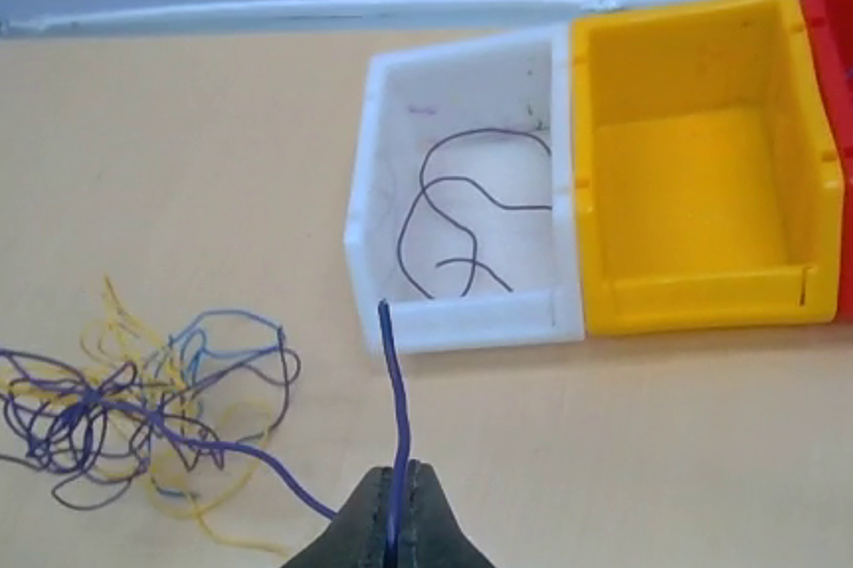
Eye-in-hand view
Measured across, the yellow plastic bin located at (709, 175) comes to 120 mm.
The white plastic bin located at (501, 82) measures 118 mm across.
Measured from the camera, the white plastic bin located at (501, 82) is 477 mm away.
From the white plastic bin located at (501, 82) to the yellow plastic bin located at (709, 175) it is 137 mm.
